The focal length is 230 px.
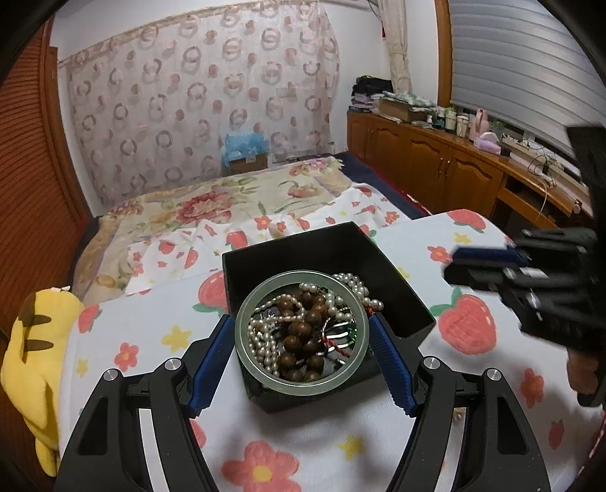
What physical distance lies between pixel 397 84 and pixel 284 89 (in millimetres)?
957

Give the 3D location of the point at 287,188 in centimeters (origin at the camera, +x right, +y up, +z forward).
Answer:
(-7.1, 32.6, 106.3)

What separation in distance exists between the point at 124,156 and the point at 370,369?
6.909ft

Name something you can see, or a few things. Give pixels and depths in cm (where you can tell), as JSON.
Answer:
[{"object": "open black jewelry box", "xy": [333, 246], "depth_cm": 22.6}, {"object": "pale green jade bangle", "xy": [242, 344]}, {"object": "yellow plush toy", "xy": [30, 341]}, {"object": "white strawberry-and-flower cloth", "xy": [466, 322], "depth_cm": 18.8}]

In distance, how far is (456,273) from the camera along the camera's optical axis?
0.13m

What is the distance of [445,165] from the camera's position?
114.0cm

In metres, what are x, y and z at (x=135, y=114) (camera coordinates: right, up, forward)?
(-1.284, 1.100, 1.185)

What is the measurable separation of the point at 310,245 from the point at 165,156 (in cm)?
189.2

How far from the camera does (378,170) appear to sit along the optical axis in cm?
179.1

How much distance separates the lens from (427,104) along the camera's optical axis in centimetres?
121.1

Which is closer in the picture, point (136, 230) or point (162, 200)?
point (136, 230)

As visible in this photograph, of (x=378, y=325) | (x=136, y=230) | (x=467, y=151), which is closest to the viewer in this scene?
(x=378, y=325)

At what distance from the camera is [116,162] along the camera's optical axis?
1330 millimetres

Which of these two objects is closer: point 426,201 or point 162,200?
point 162,200

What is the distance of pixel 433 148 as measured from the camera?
1177mm

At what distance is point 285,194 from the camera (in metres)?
1.02

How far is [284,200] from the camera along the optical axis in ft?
3.21

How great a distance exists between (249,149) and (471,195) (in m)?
1.61
